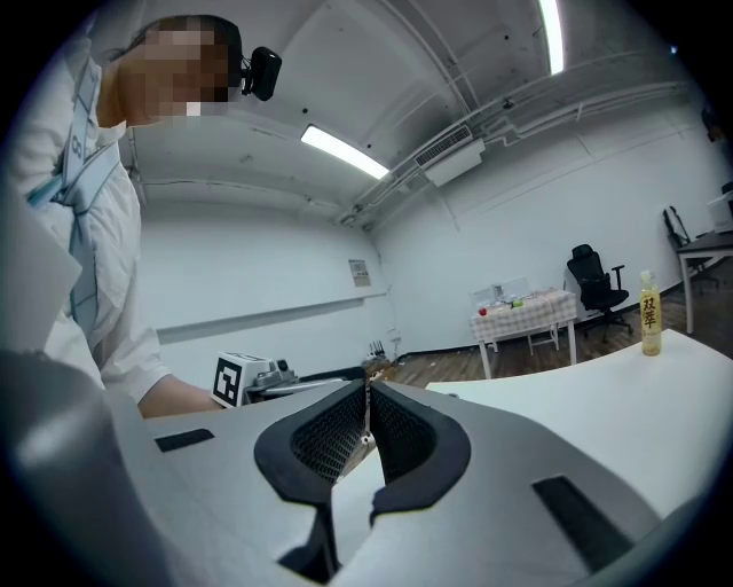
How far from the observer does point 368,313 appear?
3140 mm

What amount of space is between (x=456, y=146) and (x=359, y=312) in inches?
114.68

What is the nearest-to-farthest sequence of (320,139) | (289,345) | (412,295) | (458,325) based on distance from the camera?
1. (320,139)
2. (289,345)
3. (458,325)
4. (412,295)

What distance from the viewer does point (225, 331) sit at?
5.352 feet

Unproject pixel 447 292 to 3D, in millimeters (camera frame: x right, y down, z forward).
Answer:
(1323, -16, 2793)

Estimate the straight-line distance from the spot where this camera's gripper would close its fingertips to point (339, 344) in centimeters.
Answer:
264.4

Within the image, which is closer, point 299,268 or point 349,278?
point 299,268

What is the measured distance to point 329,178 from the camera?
230.2 cm

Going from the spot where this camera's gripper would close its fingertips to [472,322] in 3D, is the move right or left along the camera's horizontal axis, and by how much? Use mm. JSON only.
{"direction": "right", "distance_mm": 1058}

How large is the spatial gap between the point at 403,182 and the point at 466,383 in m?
2.928

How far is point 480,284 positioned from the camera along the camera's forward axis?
242.0 cm

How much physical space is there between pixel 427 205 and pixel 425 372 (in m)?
2.796

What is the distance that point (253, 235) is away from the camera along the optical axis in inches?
79.51

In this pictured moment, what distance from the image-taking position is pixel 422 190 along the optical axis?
272.5cm

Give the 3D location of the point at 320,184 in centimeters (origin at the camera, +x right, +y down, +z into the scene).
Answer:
(-74.9, -168.3, 235.1)

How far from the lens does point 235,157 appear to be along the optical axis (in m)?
1.413

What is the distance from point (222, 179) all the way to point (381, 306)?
3.199 m

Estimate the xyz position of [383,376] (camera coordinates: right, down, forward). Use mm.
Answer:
(223, 1312, 2596)

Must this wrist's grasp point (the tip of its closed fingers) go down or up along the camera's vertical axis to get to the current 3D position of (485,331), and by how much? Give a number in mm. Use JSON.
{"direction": "down", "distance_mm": 325}

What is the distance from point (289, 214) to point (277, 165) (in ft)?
2.589

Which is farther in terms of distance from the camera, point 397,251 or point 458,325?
point 397,251

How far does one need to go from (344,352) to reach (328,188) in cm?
262.7

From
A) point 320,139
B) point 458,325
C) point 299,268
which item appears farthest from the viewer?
point 458,325

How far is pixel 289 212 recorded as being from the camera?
246.5cm

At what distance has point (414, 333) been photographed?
3297 millimetres

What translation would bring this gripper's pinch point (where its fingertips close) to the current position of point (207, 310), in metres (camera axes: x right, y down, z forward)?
(-1.755, 0.125, 1.385)

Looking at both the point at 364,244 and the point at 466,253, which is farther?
the point at 364,244
